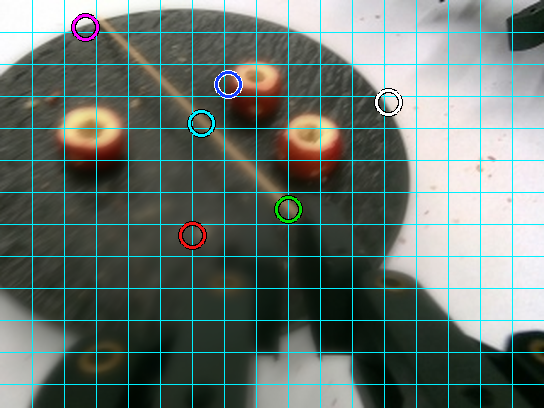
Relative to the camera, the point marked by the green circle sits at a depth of 17.2 cm.
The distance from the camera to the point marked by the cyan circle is 19.7 cm.
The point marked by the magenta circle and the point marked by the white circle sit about 19.2 cm from each other.
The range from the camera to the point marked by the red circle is 15.8 cm.
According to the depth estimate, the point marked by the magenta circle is 20.9 cm from the camera.
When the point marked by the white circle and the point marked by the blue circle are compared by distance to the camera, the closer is the point marked by the blue circle.
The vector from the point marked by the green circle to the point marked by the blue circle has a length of 7.6 cm.
